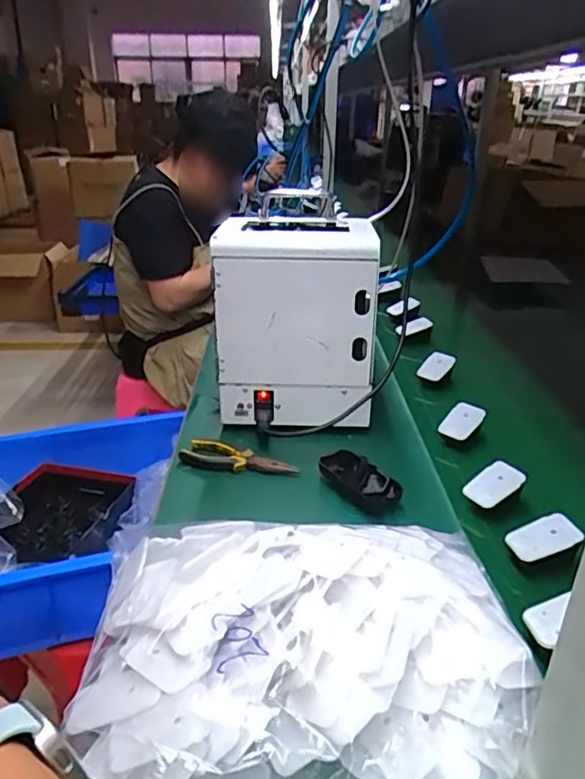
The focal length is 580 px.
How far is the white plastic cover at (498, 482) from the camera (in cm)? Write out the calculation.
Opposite edges: (472, 503), (515, 468)
Real size parallel to the image plane ≈ 6.6 cm
Size in pixels = √((515 - 472)² + (503 - 468)²) = 55 px
Distance = focal length · real size / size in pixels = 580 · 6.6 / 55 = 69.6 cm
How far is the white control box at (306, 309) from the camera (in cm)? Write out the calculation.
Opposite edges: (295, 217), (295, 426)
Real size parallel to the image plane ≈ 29.3 cm
Size in pixels = 426 - 217 = 209 px
Distance = focal length · real size / size in pixels = 580 · 29.3 / 209 = 81.3 cm
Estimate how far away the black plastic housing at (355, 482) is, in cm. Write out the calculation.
Opposite edges: (321, 456), (394, 510)
Real size parallel to the image plane ≈ 10.9 cm
Size in pixels = √((394 - 321)² + (510 - 456)²) = 91 px
Distance = focal length · real size / size in pixels = 580 · 10.9 / 91 = 69.5 cm
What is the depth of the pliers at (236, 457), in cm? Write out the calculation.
Opposite edges: (178, 456), (297, 468)
Real size parallel to the image plane ≈ 15.4 cm
Size in pixels = √((297 - 178)² + (468 - 456)²) = 120 px
Distance = focal length · real size / size in pixels = 580 · 15.4 / 120 = 74.4 cm
